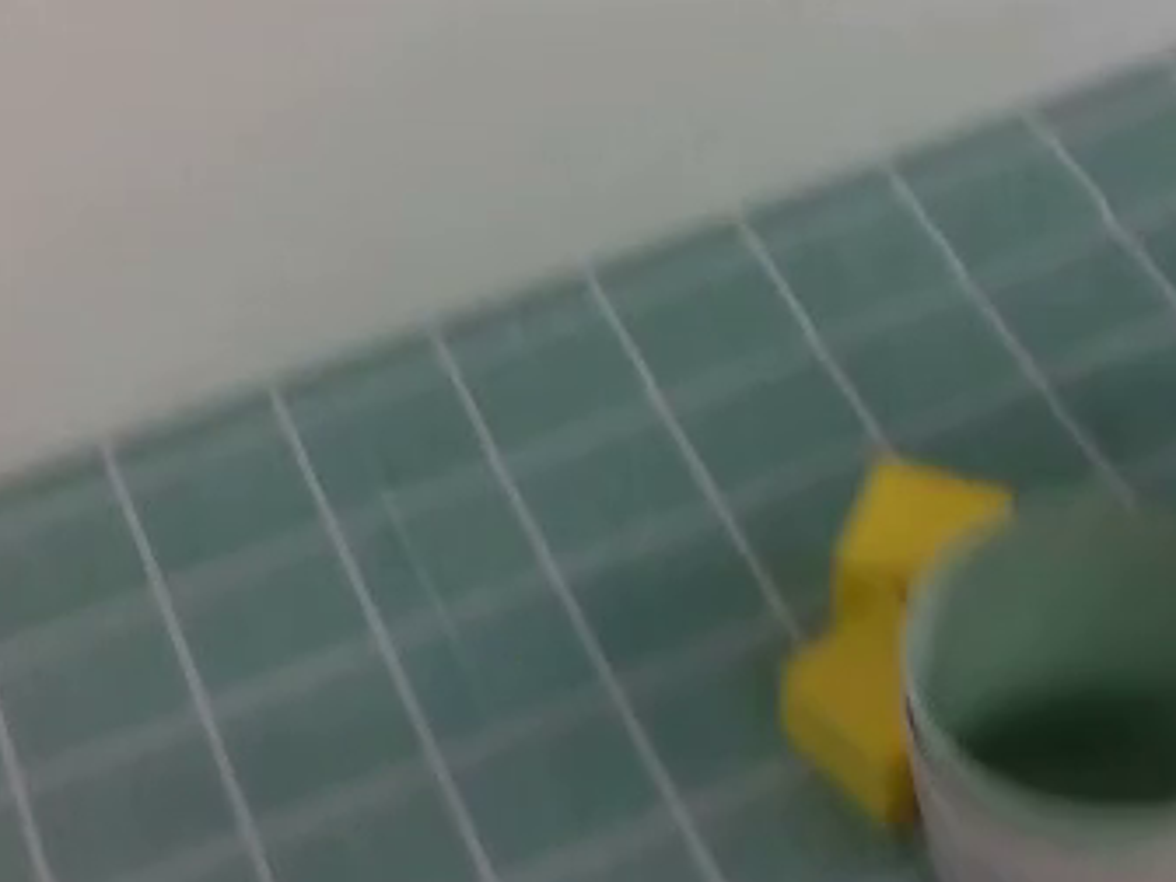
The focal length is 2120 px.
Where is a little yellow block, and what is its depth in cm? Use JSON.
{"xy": [845, 677], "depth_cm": 50.9}
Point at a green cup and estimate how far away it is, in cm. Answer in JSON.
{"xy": [1100, 652], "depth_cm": 47.3}
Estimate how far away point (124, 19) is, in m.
0.52
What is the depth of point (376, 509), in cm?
60.2
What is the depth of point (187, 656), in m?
0.57
